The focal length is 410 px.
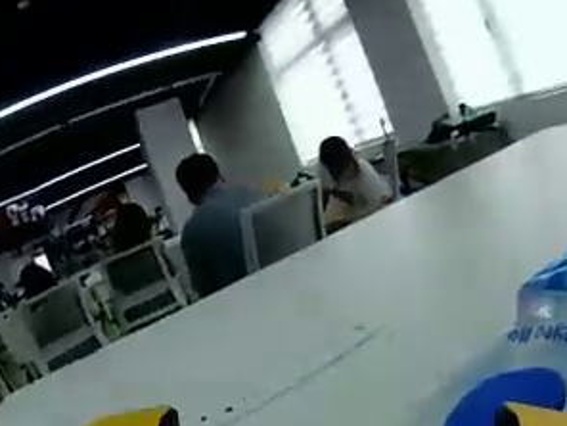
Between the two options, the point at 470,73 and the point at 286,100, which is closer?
the point at 470,73

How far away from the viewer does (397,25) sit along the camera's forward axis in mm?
2728

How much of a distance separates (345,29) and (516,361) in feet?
11.668

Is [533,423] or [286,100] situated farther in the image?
[286,100]

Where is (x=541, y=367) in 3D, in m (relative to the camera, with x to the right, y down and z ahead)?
(0.194, 0.120, 0.250)

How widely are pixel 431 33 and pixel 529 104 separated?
919 millimetres

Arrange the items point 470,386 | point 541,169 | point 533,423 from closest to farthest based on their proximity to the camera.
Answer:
point 533,423 < point 470,386 < point 541,169

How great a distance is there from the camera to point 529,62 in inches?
76.81

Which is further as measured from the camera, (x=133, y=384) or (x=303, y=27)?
(x=303, y=27)

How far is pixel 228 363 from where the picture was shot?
0.493 metres

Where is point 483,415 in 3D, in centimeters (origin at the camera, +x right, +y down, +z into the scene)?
(13.4, 14.1, 23.1)

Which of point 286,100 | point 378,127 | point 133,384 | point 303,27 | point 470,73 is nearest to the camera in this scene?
point 133,384

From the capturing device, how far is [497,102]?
7.378 feet

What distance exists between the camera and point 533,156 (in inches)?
37.84

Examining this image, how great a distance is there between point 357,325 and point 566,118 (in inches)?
83.94

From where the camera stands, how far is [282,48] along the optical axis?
4319 mm

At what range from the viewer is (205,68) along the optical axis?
211.51 inches

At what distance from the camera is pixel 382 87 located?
10.241 feet

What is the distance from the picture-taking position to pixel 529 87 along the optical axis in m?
2.011

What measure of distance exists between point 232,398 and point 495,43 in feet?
8.243

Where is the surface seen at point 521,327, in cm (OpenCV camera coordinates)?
(20.2, 9.9, 29.6)

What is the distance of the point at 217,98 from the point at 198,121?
69.1 cm

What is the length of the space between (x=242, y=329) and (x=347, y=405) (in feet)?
0.908
